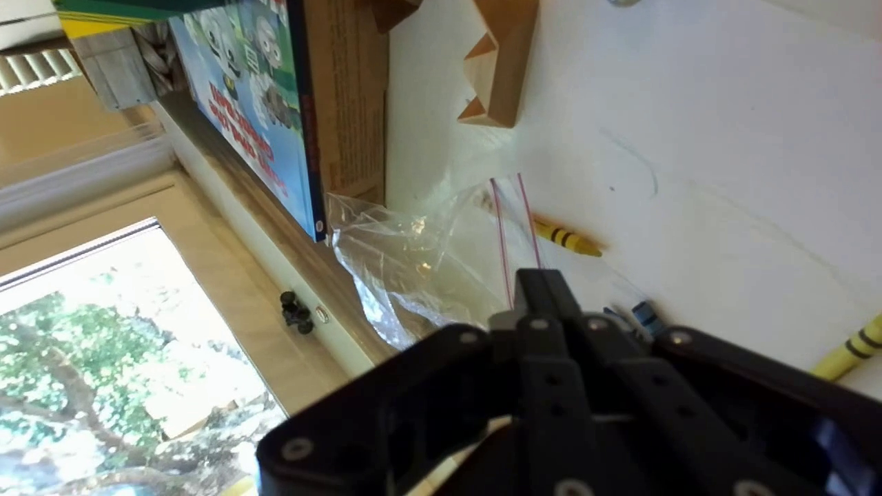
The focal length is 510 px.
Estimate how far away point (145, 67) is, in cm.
46.6
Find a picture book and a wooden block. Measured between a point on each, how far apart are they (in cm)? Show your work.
Picture book: at (255, 103), depth: about 34.3 cm
Wooden block: at (506, 76), depth: about 22.6 cm
Offset in the image plane: about 15.8 cm
Depth offset = 34.3 - 22.6 = 11.7 cm
Straight-line distance = sqrt(offset in the image plane^2 + depth offset^2) = sqrt(15.8^2 + 11.7^2) = 19.7 cm
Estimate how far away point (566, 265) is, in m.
0.271
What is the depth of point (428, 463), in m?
0.109
